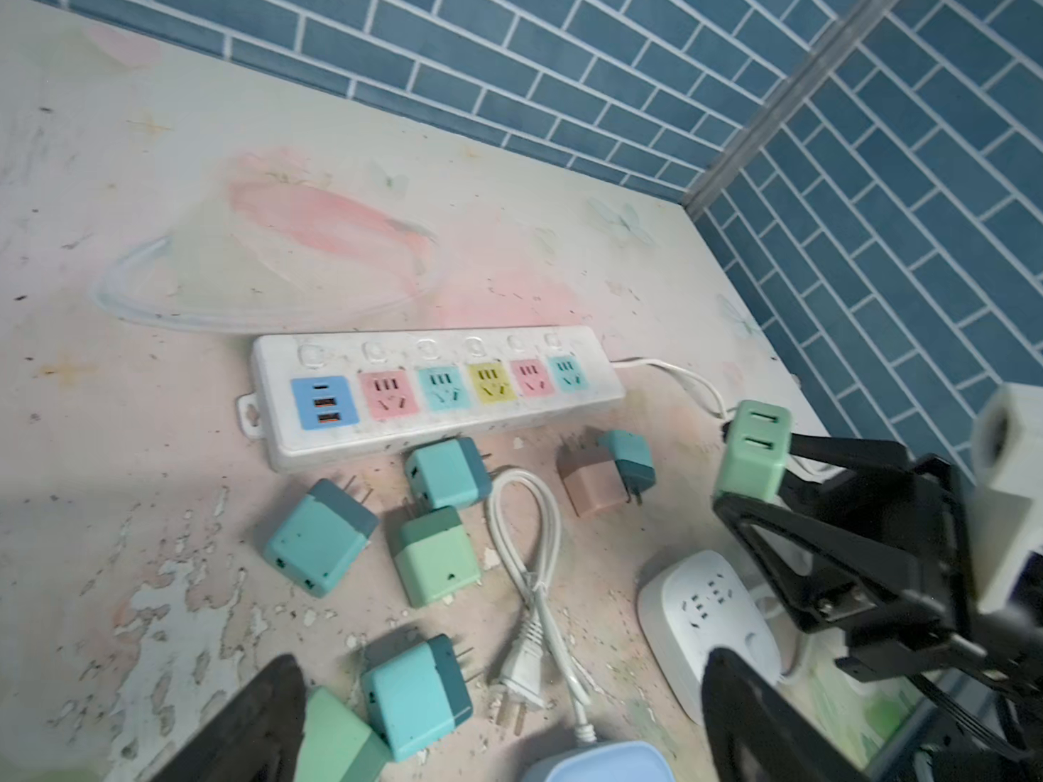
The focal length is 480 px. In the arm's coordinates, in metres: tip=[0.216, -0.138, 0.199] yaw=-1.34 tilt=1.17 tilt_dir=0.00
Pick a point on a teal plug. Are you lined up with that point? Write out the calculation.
Teal plug: pixel (317, 543)
Spot straight below the gripper: (297, 741)
Error right in the picture ≈ -0.014 m (measured parallel to the ground, though from here the point appears right of the landing spot)
Error up in the picture ≈ 0.080 m
Picture right, in the arm's axes = (cos(yaw), sin(yaw)) = (cos(-1.34), sin(-1.34)) = (0.229, -0.973)
Picture up, in the arm's axes = (-sin(yaw), cos(yaw)) = (0.973, 0.229)
Move = error right * picture right + error up * picture up = -0.014 * (0.229, -0.973) + 0.080 * (0.973, 0.229) = (0.075, 0.032) m
Goal = tip + move = (0.216, -0.138) + (0.075, 0.032) = (0.291, -0.106) m
Distance to move = sqrt(0.075^2 + 0.032^2) = 0.082 m
Lined up (within 0.02 m)? 0.082 >= 0.02, so no
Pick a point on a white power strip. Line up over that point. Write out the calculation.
White power strip: pixel (350, 393)
Spot straight below the gripper: (297, 741)
Error right in the picture ≈ -0.015 m (measured parallel to the ground, though from here the point appears right of the landing spot)
Error up in the picture ≈ 0.170 m
Picture right, in the arm's axes = (cos(yaw), sin(yaw)) = (cos(-1.34), sin(-1.34)) = (0.229, -0.973)
Picture up, in the arm's axes = (-sin(yaw), cos(yaw)) = (0.973, 0.229)
Move = error right * picture right + error up * picture up = -0.015 * (0.229, -0.973) + 0.170 * (0.973, 0.229) = (0.162, 0.054) m
Goal = tip + move = (0.216, -0.138) + (0.162, 0.054) = (0.378, -0.084) m
Distance to move = sqrt(0.162^2 + 0.054^2) = 0.171 m
Lined up already (within 0.02 m)? 0.171 >= 0.02, so no
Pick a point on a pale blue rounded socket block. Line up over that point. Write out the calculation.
Pale blue rounded socket block: pixel (444, 469)
Spot straight below the gripper: (297, 741)
Error right in the picture ≈ 0.054 m
Error up in the picture ≈ 0.138 m
Picture right, in the arm's axes = (cos(yaw), sin(yaw)) = (cos(-1.34), sin(-1.34)) = (0.229, -0.973)
Picture up, in the arm's axes = (-sin(yaw), cos(yaw)) = (0.973, 0.229)
Move = error right * picture right + error up * picture up = 0.054 * (0.229, -0.973) + 0.138 * (0.973, 0.229) = (0.147, -0.021) m
Goal = tip + move = (0.216, -0.138) + (0.147, -0.021) = (0.363, -0.159) m
Distance to move = sqrt(0.147^2 + (-0.021)^2) = 0.148 m
Lined up already (within 0.02 m)? 0.148 >= 0.02, so no
